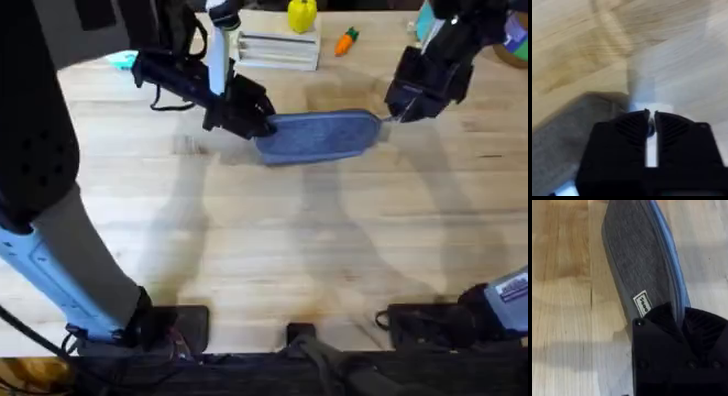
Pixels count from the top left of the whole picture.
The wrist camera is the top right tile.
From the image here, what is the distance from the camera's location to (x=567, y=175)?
23.7 cm

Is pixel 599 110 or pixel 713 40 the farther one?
pixel 599 110

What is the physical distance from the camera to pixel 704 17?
0.210 metres

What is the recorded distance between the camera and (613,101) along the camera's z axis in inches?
11.01

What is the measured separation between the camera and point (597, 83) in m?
0.269

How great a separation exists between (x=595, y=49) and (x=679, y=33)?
10.2cm

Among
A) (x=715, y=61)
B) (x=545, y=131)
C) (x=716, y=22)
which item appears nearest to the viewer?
(x=716, y=22)

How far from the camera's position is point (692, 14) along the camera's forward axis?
21.1 cm

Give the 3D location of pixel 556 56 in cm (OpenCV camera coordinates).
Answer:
(-9.1, -5.2, 25.7)

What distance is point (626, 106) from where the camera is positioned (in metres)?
0.281

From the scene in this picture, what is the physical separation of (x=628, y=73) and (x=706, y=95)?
0.108 meters

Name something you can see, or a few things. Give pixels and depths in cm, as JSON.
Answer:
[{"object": "bag", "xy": [544, 147], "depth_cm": 26.3}]

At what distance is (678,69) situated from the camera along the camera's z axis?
9.67 inches

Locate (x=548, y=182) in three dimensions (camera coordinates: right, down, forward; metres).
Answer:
(-0.091, 0.096, 0.237)

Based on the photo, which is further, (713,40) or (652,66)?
(652,66)

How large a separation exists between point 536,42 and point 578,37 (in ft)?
0.171

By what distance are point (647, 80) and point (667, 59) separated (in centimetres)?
3.8

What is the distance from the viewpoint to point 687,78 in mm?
249
